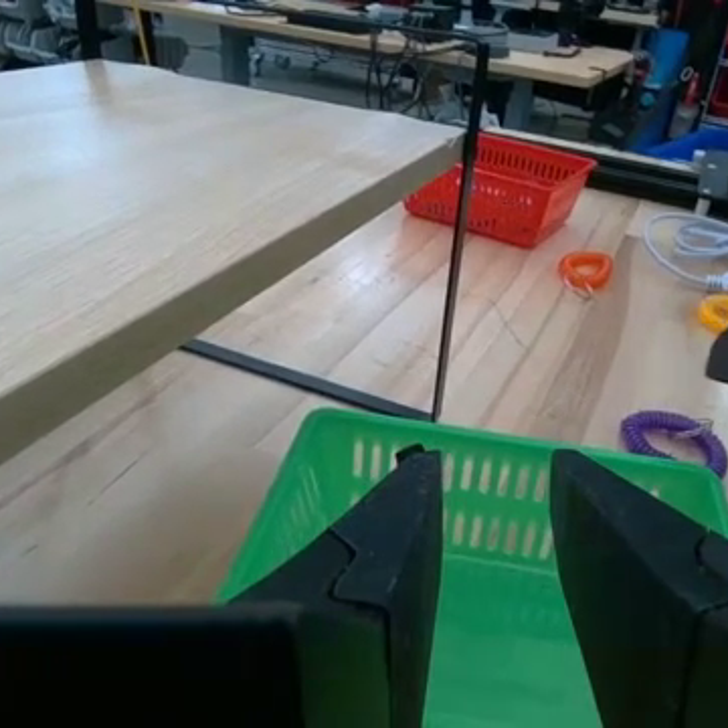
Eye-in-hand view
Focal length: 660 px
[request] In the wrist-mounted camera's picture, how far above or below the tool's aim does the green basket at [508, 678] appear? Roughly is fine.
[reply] Down 13 centimetres
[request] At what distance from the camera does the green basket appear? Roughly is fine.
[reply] 23 centimetres
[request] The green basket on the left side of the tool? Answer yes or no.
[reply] No
